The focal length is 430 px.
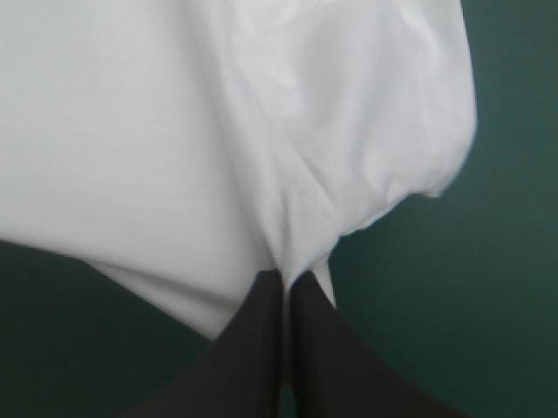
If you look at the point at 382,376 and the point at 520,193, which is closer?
the point at 382,376

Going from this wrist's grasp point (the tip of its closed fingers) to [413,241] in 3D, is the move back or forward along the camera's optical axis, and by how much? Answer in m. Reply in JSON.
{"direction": "forward", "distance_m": 0.085}

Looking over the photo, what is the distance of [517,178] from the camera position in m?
0.201

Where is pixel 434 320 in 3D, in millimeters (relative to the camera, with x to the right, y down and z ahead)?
(77, 65, 212)

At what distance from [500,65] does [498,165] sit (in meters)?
0.045

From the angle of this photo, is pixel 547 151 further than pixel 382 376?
Yes

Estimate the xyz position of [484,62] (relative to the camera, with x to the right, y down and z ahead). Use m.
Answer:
(0.094, -0.058, 0.197)

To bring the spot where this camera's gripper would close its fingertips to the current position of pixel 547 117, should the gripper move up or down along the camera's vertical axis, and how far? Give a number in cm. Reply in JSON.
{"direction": "up", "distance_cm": 6.4}

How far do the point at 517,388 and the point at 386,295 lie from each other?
8.0 cm

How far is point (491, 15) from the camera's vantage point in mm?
196

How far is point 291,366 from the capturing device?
11.4 cm

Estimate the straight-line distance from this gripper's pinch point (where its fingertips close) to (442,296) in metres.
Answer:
0.120

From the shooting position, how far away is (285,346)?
11.2cm

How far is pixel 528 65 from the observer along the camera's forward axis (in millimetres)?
196

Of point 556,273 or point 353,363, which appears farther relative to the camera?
point 556,273

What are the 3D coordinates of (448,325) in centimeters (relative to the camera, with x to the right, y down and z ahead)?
(8.3, 6.7, 21.2)

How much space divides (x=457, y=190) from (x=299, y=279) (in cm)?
12.4

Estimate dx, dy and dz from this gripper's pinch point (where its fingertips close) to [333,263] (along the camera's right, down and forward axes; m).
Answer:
(0.026, 0.005, 0.089)

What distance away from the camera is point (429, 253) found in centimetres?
20.8

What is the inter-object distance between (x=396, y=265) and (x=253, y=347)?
143mm

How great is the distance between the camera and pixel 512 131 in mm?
199

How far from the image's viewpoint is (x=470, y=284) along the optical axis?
209 millimetres

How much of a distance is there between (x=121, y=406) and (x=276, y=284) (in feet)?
0.541

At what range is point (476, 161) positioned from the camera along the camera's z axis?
20.1 cm

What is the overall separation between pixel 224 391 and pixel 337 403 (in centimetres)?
1.7
